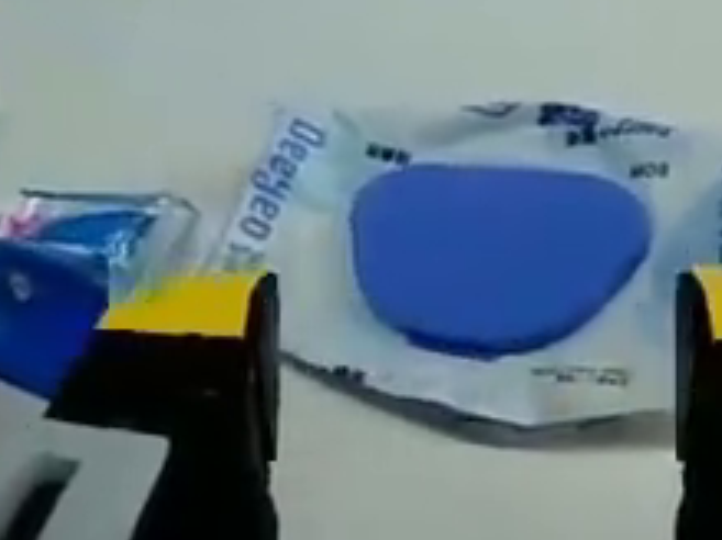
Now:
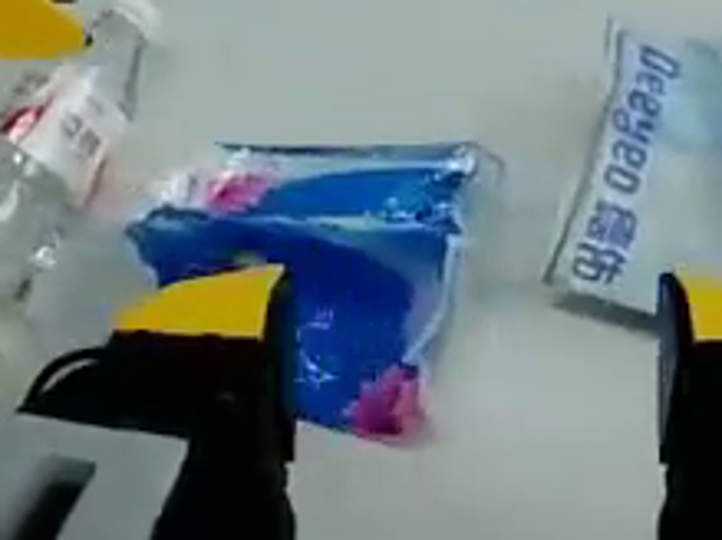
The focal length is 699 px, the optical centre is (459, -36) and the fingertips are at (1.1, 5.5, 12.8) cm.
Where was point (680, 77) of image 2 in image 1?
[324, 146]
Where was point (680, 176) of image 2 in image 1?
[307, 229]
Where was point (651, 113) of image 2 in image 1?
[287, 175]
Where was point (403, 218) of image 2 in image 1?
[120, 251]
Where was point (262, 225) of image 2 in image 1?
[30, 249]
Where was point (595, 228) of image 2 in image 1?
[228, 266]
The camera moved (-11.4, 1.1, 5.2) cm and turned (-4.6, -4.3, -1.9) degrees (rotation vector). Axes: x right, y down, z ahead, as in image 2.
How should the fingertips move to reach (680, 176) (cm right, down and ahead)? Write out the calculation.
In image 1: (307, 229)
Lens distortion: too large to triangulate
Depth by eye ≈ 21.5 cm
Right of the camera ≈ 7.3 cm
Down from the camera ≈ 7.0 cm
Offset = (right, down, depth) − fingertips = (7.3, 7.0, 21.5) − (1.1, 5.5, 12.8) = (6.2, 1.5, 8.7) cm
Between the fingers? no
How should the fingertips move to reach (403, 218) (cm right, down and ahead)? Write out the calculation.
In image 1: (120, 251)
Lens distortion: too large to triangulate
Depth by eye ≈ 21.3 cm
Right of the camera ≈ -1.8 cm
Down from the camera ≈ 8.2 cm
Offset = (right, down, depth) − fingertips = (-1.8, 8.2, 21.3) − (1.1, 5.5, 12.8) = (-2.9, 2.7, 8.5) cm
Between the fingers? no
